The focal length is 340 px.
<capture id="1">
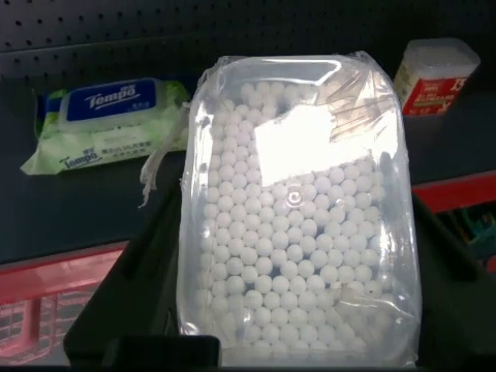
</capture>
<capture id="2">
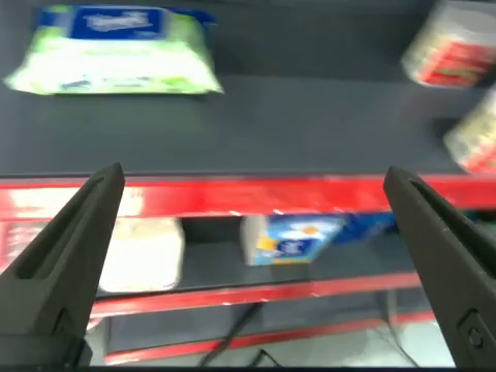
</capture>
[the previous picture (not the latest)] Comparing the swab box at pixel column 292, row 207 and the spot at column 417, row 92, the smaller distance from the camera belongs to the swab box at pixel column 292, row 207.
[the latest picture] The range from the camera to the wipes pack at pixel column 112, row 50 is 12.9 inches.
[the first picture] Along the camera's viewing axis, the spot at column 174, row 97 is 15.8 inches out.
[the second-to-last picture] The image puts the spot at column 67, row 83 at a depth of 20.1 inches.
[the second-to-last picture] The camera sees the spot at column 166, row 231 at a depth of 4.0 inches.
